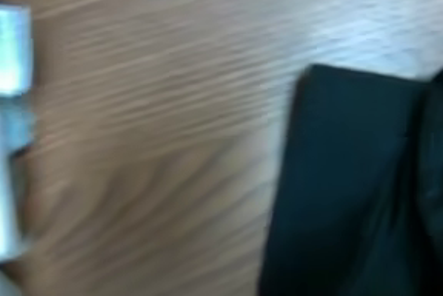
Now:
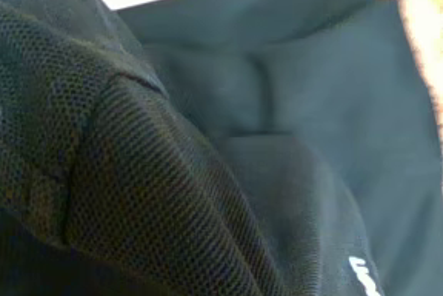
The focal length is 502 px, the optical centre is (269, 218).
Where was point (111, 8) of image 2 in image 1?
out of view
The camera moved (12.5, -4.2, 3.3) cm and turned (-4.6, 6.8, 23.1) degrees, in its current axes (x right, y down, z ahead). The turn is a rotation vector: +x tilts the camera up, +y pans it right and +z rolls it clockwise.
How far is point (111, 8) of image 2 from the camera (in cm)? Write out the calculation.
Same point in image 1: out of view, so can't triangulate
Estimated depth: about 24.1 cm
